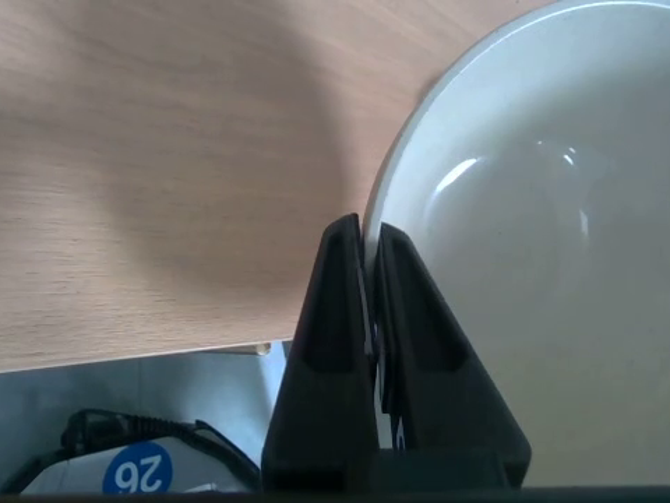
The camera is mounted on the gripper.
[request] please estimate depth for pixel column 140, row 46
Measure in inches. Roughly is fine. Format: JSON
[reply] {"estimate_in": 6}
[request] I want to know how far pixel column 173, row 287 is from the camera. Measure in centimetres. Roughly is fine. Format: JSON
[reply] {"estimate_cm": 15}
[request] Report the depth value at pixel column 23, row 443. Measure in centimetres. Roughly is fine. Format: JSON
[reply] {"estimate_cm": 72}
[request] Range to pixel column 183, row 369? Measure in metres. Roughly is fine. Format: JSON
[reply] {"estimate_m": 0.92}
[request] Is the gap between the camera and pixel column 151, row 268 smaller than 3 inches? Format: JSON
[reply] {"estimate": false}
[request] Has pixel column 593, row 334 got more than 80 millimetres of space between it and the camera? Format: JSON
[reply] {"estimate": true}
